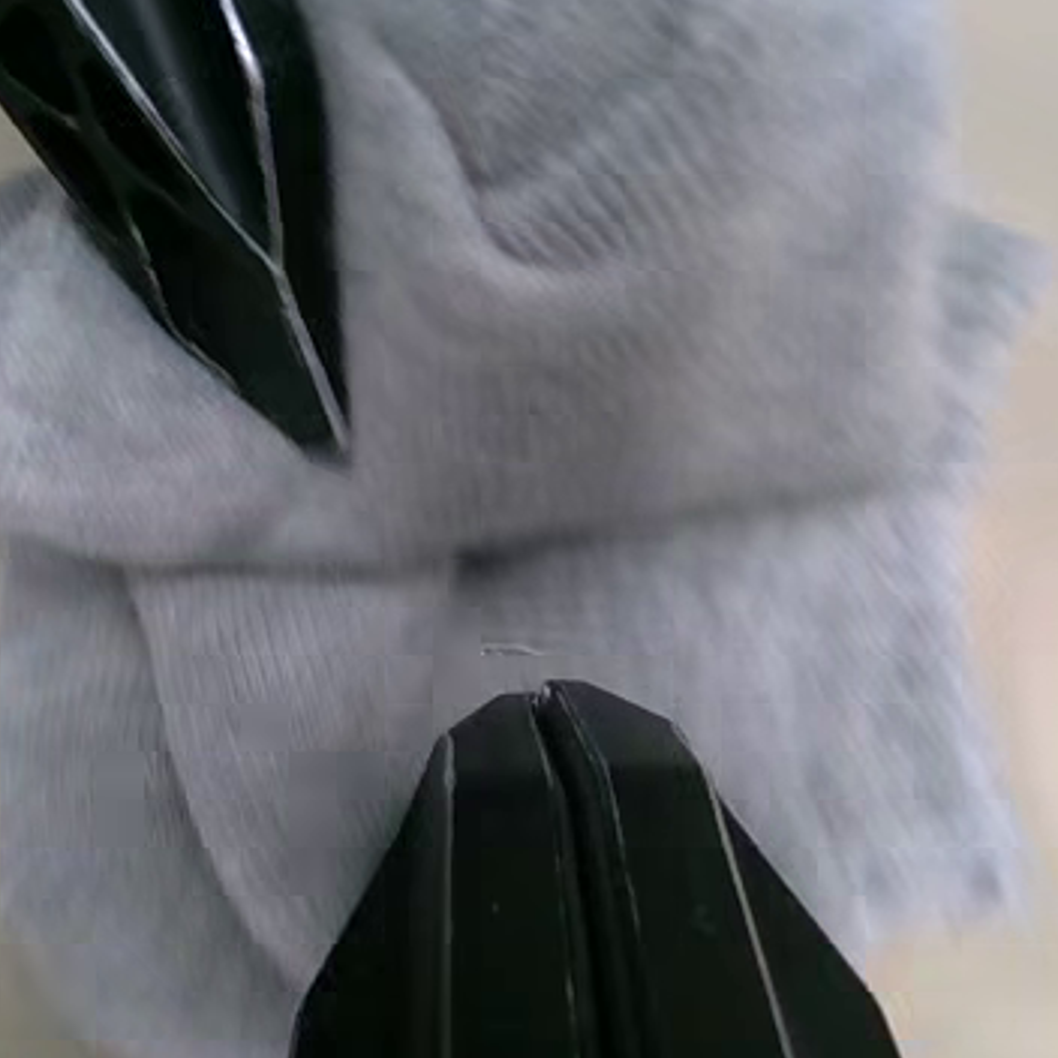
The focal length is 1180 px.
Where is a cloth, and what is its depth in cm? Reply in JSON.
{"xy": [677, 308], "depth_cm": 8.8}
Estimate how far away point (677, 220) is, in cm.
8.4
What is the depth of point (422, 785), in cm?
7.7
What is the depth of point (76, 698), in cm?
9.9
